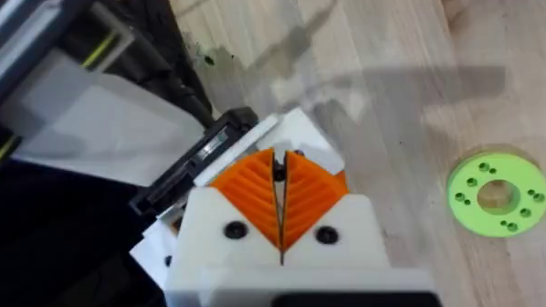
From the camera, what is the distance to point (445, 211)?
37.5cm

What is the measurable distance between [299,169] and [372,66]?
232 millimetres

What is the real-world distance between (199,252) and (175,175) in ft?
0.356

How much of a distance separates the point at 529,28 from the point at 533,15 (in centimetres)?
1.2

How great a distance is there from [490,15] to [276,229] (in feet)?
1.075

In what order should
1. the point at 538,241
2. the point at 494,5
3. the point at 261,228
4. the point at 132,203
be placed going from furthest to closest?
the point at 538,241 → the point at 494,5 → the point at 132,203 → the point at 261,228

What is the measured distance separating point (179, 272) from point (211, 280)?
0.60 inches

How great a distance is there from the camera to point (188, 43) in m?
0.421

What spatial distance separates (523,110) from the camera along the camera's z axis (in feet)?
1.099

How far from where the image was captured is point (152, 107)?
0.185 metres

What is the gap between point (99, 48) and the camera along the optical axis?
0.125 metres

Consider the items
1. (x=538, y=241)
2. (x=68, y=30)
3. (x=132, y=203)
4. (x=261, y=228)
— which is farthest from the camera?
(x=538, y=241)

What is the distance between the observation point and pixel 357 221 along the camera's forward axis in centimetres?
14.8

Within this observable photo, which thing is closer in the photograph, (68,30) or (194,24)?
(68,30)

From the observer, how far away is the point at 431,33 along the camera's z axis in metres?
0.343

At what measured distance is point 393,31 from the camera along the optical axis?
0.352 metres

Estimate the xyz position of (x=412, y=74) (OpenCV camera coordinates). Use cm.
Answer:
(14.9, -8.5, 35.6)

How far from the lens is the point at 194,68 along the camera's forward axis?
425mm

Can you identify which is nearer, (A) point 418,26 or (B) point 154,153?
(B) point 154,153

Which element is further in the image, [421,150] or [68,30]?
[421,150]

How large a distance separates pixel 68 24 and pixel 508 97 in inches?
14.94

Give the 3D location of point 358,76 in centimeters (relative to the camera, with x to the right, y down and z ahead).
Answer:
(9.5, -8.6, 37.1)

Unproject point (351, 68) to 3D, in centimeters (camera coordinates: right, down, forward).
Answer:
(8.7, -9.5, 37.2)
